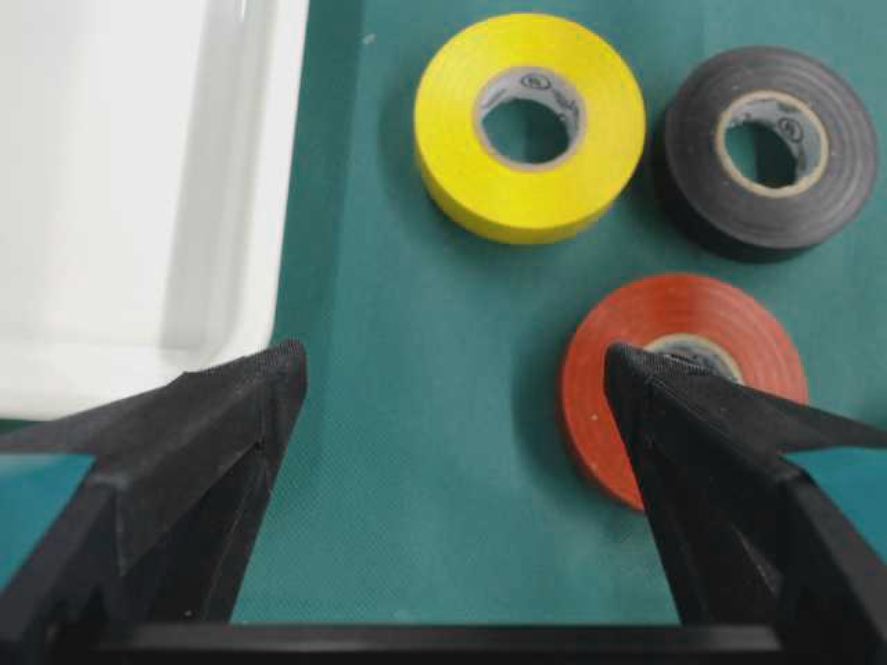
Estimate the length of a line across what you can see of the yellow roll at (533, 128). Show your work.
True span: about 7.4 cm
Edges: (415, 128), (643, 128)
Apparent span = 643 - 415 = 228 px
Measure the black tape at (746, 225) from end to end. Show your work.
True span: about 7.3 cm
Edges: (705, 246), (825, 66)
Apparent span = sqrt((825 - 705)^2 + (246 - 66)^2) = 216 px
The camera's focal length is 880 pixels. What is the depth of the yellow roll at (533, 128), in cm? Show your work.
Depth = focal length * true span / apparent span = 880 * 7.4 / 228 = 28.6 cm
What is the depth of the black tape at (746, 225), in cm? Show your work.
Depth = focal length * true span / apparent span = 880 * 7.3 / 216 = 29.7 cm
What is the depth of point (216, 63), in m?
0.299
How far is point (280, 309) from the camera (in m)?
0.284
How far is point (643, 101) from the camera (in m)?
0.309
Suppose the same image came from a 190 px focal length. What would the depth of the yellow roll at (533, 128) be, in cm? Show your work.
Depth = focal length * true span / apparent span = 190 * 7.4 / 228 = 6.2 cm
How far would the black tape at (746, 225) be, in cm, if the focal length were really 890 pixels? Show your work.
Depth = focal length * true span / apparent span = 890 * 7.3 / 216 = 30.1 cm
